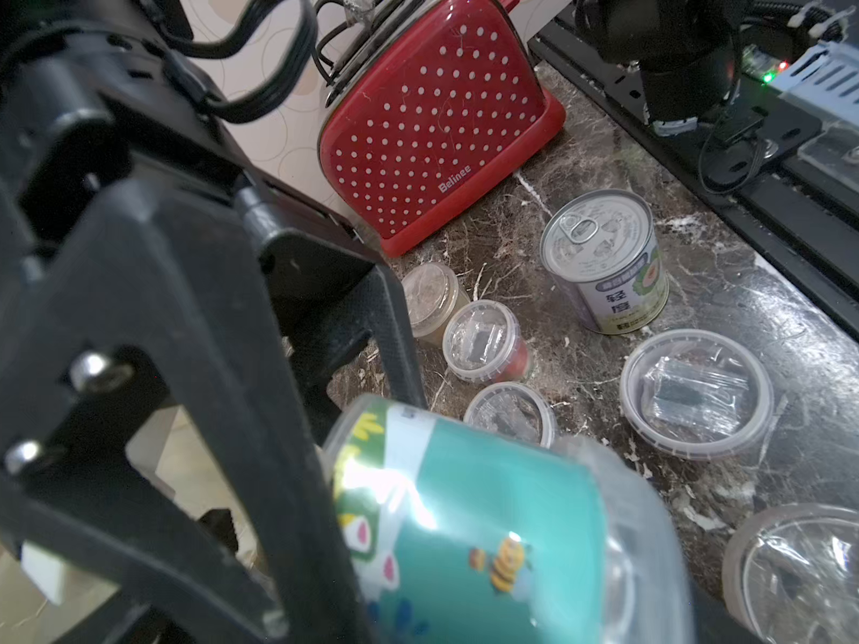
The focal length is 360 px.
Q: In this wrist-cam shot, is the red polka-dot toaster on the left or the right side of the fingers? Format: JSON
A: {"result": "right"}
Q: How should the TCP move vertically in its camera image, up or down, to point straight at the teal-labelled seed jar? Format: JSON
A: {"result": "up"}
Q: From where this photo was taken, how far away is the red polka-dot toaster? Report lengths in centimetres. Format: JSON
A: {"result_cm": 39.1}
